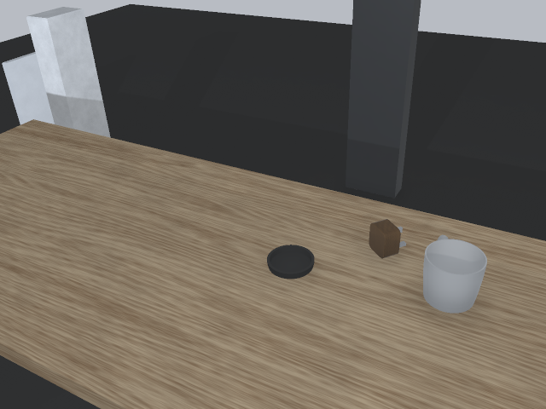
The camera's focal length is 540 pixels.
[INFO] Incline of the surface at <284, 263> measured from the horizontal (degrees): 0°
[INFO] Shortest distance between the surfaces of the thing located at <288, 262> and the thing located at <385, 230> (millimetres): 87 mm
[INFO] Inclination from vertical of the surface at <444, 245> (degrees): 1°
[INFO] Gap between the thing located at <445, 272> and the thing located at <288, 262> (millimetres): 145 mm
